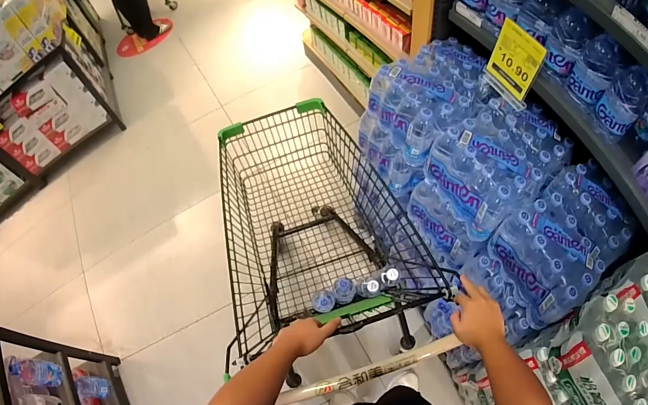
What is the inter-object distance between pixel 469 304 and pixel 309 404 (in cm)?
105.5

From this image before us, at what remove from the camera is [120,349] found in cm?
151.5

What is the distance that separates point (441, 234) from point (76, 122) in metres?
2.41

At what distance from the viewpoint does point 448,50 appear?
1.06 m

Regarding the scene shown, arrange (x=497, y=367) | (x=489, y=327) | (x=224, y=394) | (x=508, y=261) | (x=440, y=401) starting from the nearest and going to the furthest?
(x=224, y=394), (x=497, y=367), (x=489, y=327), (x=508, y=261), (x=440, y=401)

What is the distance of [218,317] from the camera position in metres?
1.63

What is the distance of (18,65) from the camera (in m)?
1.46

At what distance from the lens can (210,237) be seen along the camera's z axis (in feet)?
6.12

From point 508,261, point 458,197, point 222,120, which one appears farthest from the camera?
point 222,120

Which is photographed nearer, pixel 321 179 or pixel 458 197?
pixel 458 197

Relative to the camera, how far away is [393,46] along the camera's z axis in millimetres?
1385

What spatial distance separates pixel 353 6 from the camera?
150.9 cm

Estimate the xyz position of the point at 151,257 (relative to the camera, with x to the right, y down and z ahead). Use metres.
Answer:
(-0.945, 0.287, 1.805)

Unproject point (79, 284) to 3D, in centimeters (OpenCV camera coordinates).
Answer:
(-144.3, 45.2, 174.4)

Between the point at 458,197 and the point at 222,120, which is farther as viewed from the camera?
the point at 222,120

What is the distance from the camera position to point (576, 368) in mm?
578

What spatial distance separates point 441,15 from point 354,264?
91.5 cm

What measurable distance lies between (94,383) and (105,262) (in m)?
0.82

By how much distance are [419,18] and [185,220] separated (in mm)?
1547

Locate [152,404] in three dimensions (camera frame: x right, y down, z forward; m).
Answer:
(-0.817, 0.967, 1.398)

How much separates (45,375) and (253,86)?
7.195ft

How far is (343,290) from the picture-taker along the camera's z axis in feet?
3.39

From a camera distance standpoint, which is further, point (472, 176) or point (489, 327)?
point (472, 176)
